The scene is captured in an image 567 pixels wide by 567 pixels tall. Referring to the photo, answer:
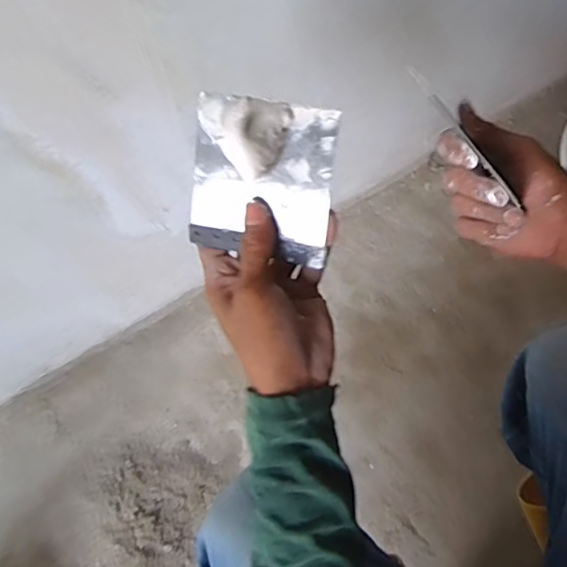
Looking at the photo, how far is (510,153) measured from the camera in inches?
15.43

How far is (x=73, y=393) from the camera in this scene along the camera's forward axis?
33.78 inches

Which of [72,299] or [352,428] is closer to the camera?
[72,299]

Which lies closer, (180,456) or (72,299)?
(72,299)

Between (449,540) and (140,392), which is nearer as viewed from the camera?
(449,540)

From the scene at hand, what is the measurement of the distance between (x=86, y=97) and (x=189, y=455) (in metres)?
0.55

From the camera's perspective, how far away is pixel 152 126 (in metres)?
0.51

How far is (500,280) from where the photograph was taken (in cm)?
85.9

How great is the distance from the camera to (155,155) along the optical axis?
1.791 ft

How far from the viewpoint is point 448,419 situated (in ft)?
2.69

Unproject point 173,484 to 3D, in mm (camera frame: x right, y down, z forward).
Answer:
(-161, 297, 801)

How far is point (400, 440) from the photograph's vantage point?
809 millimetres

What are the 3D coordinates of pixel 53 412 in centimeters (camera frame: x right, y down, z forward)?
(-35.1, 19.7, 84.6)

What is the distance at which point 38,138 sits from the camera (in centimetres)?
45.2

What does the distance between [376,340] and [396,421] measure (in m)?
0.13

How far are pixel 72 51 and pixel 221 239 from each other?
0.18m

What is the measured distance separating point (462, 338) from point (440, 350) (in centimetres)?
4.2

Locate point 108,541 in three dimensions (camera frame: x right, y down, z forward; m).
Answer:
(-0.243, 0.362, 0.767)

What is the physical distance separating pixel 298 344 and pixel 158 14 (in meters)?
0.27

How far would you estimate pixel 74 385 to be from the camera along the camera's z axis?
862mm

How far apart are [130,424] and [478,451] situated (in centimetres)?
53.8
